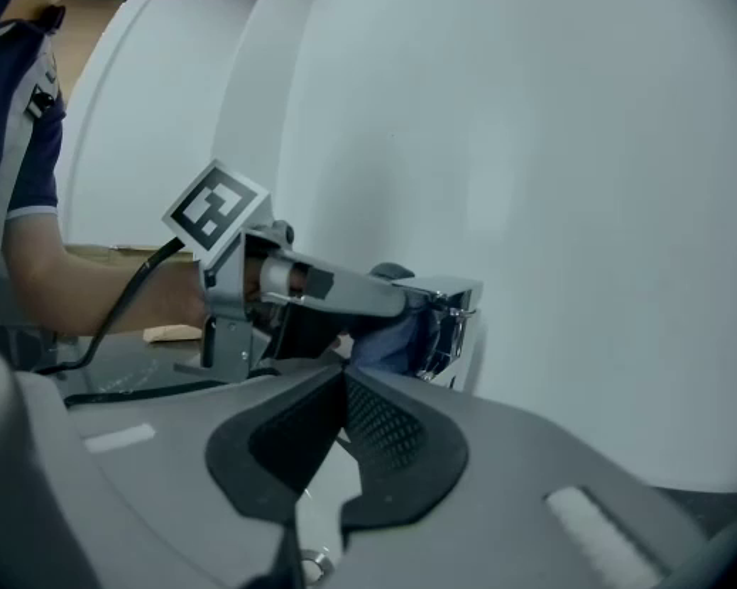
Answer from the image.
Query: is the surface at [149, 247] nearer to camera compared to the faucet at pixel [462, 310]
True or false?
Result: False
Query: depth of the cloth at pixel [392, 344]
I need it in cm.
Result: 16 cm
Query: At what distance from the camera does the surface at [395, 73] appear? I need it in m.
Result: 0.25 m
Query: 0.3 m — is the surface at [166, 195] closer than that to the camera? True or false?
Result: False
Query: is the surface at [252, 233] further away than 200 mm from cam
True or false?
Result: False
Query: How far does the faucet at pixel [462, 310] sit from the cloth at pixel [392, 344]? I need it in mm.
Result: 67 mm
